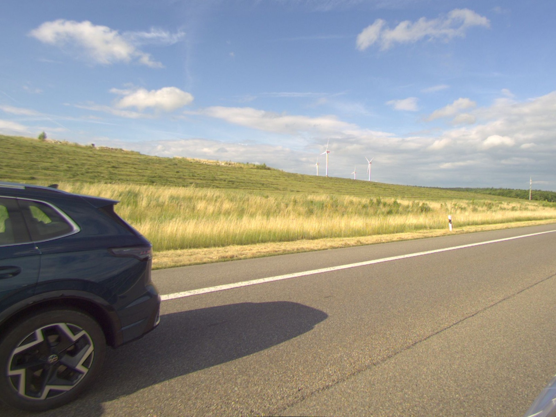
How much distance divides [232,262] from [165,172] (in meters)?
41.5

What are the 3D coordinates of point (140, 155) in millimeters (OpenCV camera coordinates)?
(-27910, -10347, 71031)

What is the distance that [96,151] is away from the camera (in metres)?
65.2

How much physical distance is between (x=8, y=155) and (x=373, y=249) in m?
45.7

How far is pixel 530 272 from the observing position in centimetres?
759

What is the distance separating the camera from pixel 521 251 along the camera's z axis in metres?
11.1

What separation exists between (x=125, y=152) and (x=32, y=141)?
15.7 m

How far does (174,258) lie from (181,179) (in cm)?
3745

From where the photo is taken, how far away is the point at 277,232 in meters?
15.3

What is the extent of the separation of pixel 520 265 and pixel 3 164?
4195 cm

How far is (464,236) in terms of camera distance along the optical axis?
1657 cm

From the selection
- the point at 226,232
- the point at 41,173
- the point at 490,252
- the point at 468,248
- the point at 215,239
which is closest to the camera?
the point at 490,252

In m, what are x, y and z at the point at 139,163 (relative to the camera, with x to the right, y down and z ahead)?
(-21.75, -6.81, 55.11)

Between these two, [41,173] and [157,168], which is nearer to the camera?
[41,173]

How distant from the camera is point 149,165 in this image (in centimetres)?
5431

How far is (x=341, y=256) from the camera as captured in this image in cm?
1032

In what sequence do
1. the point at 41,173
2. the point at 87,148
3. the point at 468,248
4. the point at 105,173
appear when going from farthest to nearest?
the point at 87,148 → the point at 105,173 → the point at 41,173 → the point at 468,248

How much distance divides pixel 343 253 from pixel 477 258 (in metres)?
3.83

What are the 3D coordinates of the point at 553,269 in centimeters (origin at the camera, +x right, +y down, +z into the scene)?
(642, 137, 785)

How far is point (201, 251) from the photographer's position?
38.5 feet

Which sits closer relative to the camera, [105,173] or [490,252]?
[490,252]

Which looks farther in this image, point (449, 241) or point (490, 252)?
point (449, 241)

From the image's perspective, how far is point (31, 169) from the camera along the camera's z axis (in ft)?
116
